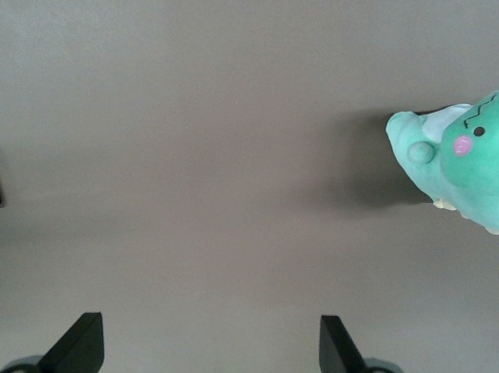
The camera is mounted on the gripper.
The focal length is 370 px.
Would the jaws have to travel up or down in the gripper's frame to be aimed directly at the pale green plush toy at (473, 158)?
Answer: Up
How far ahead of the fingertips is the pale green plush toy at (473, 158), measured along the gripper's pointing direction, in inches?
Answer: Approx. 6.0in
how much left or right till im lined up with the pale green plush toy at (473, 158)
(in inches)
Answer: Right 8.2in
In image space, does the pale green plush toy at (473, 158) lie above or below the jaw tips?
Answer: Above
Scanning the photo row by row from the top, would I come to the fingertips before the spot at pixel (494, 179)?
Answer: No
